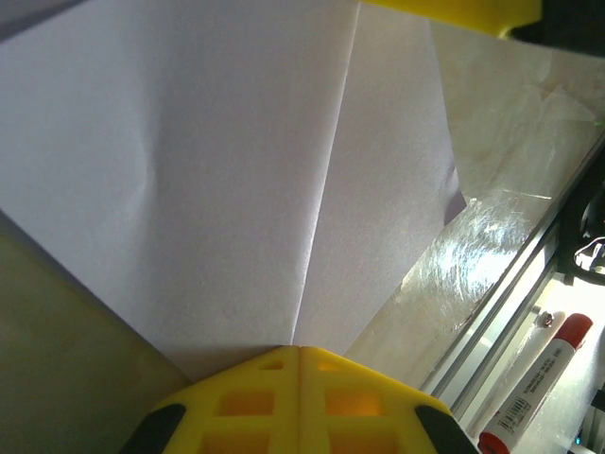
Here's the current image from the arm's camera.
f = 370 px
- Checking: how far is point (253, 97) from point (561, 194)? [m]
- Around 0.208 meters.
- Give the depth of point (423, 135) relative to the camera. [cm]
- 10.6 centimeters.
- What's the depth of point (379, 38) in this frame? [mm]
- It's about 85 millimeters away.
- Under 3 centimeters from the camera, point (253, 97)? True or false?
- False.
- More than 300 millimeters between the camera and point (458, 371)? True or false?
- False.
